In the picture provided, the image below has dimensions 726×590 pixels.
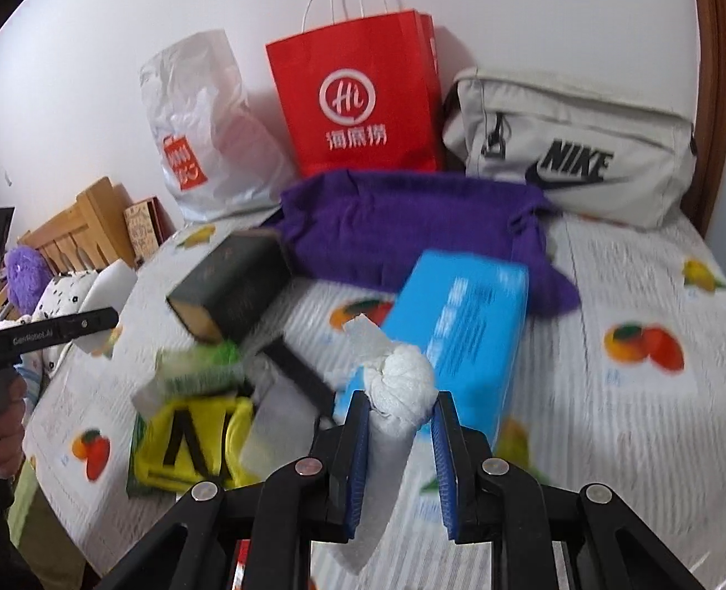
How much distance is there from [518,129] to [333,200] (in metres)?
0.285

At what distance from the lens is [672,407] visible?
0.167 meters

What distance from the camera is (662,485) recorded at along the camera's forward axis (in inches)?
5.16

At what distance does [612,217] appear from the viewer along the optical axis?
35.0cm

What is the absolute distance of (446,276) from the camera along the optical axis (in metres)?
0.243

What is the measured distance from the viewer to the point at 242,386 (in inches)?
9.89

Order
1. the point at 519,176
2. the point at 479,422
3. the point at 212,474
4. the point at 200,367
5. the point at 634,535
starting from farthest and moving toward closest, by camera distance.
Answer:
the point at 519,176
the point at 200,367
the point at 212,474
the point at 479,422
the point at 634,535

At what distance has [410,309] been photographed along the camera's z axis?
0.228 meters

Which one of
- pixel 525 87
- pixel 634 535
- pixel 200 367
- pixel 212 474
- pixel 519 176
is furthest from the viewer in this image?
pixel 519 176

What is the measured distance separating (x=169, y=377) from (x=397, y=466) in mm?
198

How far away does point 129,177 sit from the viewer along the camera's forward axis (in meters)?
0.808

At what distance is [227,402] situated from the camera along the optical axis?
0.762 ft

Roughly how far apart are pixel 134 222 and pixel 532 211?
1027 millimetres

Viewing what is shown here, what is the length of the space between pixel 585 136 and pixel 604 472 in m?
0.371

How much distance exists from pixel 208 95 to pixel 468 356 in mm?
503

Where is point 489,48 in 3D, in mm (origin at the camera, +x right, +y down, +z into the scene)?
(187, -402, 416)

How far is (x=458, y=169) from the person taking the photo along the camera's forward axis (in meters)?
0.502

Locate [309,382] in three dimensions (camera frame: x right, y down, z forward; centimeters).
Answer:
(-4.4, 6.9, 26.6)

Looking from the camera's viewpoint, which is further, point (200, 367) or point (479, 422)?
point (200, 367)

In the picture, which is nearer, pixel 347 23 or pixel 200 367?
pixel 200 367

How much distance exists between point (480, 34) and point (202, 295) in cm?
54.0

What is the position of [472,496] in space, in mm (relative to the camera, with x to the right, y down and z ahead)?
(24, 45, 64)

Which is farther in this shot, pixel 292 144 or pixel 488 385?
pixel 292 144
